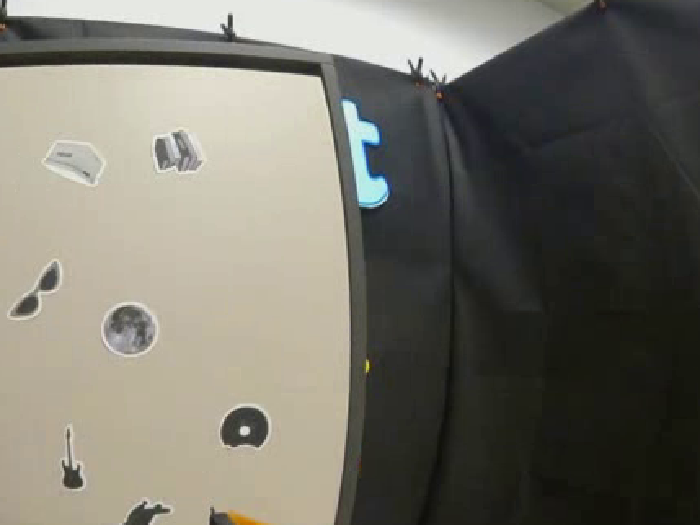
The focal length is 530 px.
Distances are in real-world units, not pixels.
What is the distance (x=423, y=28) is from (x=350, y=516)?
1544mm

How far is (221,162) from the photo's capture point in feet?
1.433

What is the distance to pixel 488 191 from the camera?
4.162 feet

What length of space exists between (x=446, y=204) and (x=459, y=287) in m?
0.221

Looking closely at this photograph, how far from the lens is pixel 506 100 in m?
1.208

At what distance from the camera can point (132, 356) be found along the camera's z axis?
1.238ft

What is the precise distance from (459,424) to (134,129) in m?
1.050

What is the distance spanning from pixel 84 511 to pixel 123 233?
0.855ft

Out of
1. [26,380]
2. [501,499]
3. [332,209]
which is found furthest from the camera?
[501,499]

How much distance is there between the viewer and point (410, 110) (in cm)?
132.0

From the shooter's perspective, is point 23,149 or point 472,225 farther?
point 472,225

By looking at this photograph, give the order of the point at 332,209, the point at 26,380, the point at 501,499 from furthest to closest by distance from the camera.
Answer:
the point at 501,499 → the point at 332,209 → the point at 26,380

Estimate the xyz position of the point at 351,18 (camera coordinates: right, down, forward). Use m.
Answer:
(0.082, -0.762, 1.381)

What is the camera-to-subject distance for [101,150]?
392mm

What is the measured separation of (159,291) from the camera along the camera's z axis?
1.296 feet

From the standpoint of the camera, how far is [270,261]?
0.441 m

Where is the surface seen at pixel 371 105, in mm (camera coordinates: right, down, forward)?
(79, -418, 1246)

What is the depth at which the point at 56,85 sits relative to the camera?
38.2cm

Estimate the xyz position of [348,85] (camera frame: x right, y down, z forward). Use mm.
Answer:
(31, -468, 1224)

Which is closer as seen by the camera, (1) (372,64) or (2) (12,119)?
(2) (12,119)

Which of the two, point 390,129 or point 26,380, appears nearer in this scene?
point 26,380

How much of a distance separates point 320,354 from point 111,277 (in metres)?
0.188

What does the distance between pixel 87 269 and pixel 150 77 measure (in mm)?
205
